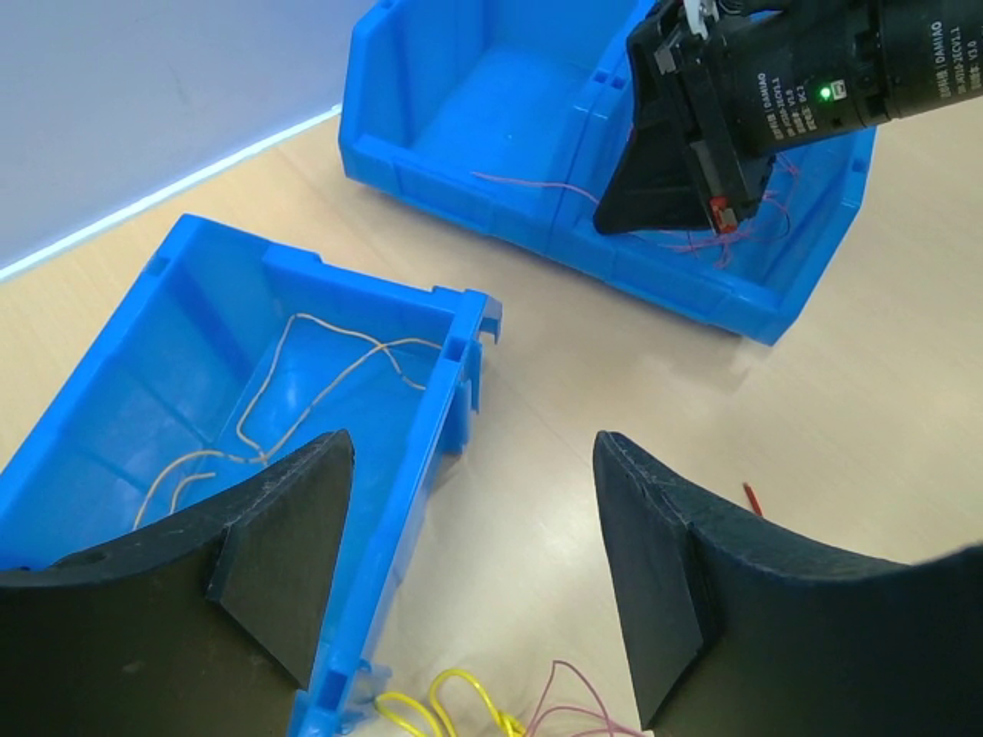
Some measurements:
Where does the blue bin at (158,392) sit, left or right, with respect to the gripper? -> left
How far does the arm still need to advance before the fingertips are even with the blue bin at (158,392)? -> roughly 0.093 meters
